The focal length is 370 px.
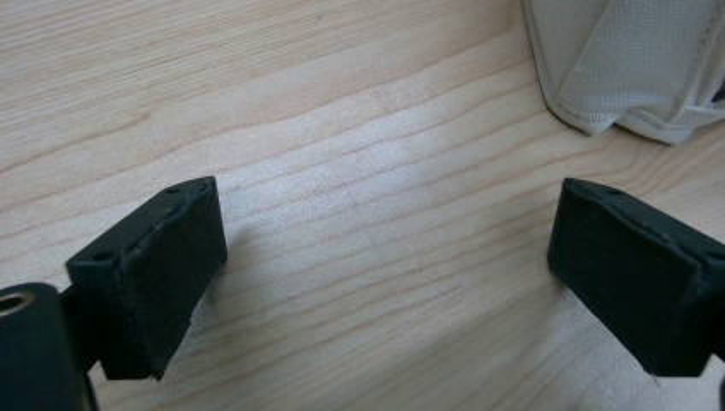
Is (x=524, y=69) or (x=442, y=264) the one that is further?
(x=524, y=69)

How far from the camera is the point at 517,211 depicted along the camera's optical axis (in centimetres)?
10.4

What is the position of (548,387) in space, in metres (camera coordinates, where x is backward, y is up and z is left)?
(-0.088, -0.043, -0.044)

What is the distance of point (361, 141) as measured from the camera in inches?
4.43

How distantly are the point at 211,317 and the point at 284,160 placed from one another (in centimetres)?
4.7

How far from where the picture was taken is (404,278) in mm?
97

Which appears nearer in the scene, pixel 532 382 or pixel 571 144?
pixel 532 382

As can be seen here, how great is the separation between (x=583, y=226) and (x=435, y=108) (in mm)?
58

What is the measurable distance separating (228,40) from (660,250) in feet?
0.44

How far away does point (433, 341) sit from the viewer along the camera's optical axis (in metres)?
0.09

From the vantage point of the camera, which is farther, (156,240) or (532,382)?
(532,382)

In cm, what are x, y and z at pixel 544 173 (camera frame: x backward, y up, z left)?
(-10.9, 0.9, -5.4)

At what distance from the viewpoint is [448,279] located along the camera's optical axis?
9.7 cm

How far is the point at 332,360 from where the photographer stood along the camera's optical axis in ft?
0.29

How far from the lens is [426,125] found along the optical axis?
11.5 centimetres

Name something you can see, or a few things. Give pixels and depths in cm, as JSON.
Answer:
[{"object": "case", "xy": [633, 69], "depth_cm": 8.9}]

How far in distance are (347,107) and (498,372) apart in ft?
0.28

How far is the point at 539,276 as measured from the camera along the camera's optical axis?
0.321 feet
